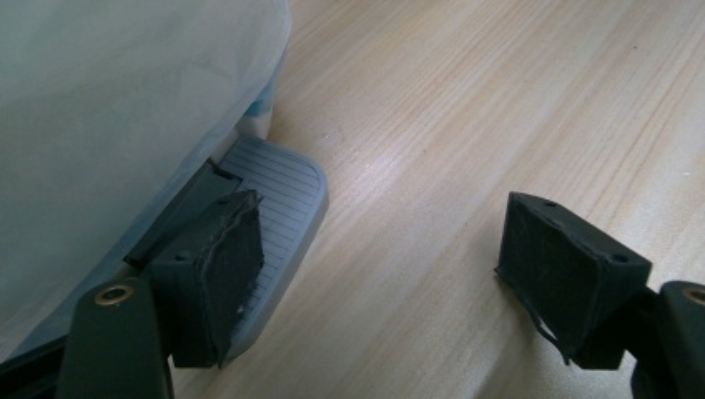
From the camera, how far is the point at (x=341, y=103)?

155 mm

I'd like to know which is nearer the camera: the point at (x=193, y=303) or the grey ribbed pedal at (x=276, y=206).

the point at (x=193, y=303)

Tell me the distance from the viewpoint to the point at (x=434, y=206).

123 mm

I need to know: is the point at (x=521, y=338) over 300 mm from the camera?

no

Does the camera see the point at (x=579, y=228) from a shorter distance than the point at (x=617, y=135)?

yes

The point at (x=190, y=333): more than 130 mm from the lens or not?

no

Estimate how far the point at (x=434, y=206) lies from the grey ribbed pedal at (x=276, y=206) in the physical scene.

54 mm

